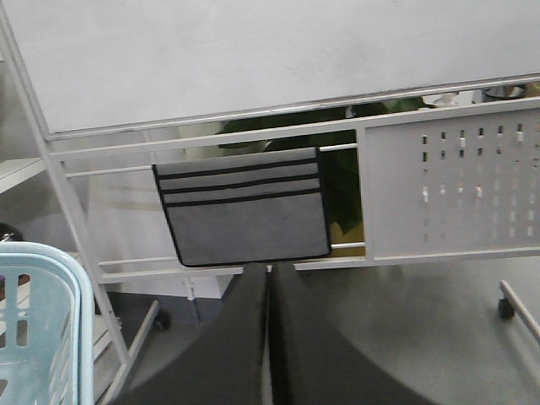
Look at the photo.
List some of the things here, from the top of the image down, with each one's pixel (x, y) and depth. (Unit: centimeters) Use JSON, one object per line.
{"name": "white metal rack", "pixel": [93, 81], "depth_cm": 92.7}
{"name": "white perforated metal panel", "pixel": [458, 184], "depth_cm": 94.6}
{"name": "gray cloth with black stripes", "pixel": [261, 207], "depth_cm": 99.9}
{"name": "light blue plastic basket", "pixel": [46, 309], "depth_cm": 32.5}

